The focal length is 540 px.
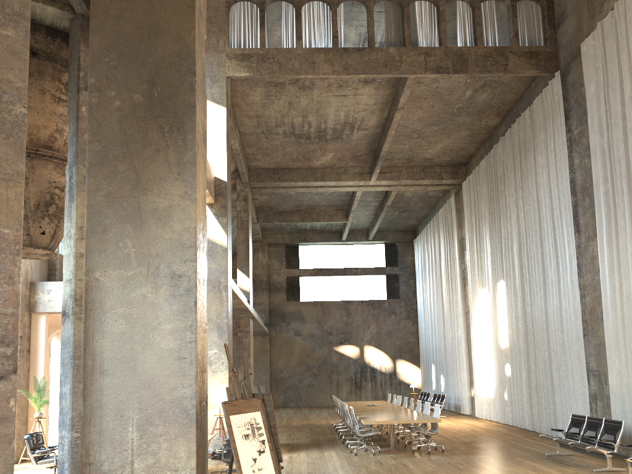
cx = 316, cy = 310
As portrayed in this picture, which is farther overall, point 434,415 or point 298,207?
point 298,207

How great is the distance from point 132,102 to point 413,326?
24.9m

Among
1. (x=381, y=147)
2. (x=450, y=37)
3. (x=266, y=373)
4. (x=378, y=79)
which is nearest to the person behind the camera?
(x=378, y=79)

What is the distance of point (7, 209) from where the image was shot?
469 centimetres

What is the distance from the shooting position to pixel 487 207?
690 inches

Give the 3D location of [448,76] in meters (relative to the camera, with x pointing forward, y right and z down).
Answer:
(14.14, 3.45, -6.09)

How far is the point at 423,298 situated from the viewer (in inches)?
1064

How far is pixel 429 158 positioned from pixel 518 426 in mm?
9823

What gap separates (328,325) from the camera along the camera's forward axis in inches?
1143

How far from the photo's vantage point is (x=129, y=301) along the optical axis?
5.26 m

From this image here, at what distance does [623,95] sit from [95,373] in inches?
415

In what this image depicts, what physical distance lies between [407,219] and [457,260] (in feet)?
22.5

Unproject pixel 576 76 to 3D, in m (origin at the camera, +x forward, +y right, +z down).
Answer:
(12.25, 5.89, -5.27)

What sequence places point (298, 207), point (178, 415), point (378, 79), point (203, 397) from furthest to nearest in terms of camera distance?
point (298, 207), point (378, 79), point (203, 397), point (178, 415)

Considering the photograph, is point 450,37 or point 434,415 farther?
point 450,37

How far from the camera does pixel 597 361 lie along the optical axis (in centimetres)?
1165

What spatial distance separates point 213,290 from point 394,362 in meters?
18.2

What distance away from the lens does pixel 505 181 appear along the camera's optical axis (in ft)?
52.6

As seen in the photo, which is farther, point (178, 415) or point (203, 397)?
point (203, 397)

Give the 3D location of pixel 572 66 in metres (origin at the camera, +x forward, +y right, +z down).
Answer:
(12.43, 5.88, -5.59)

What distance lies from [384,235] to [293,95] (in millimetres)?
15214

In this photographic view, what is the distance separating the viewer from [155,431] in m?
5.13

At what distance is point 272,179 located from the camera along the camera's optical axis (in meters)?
20.1
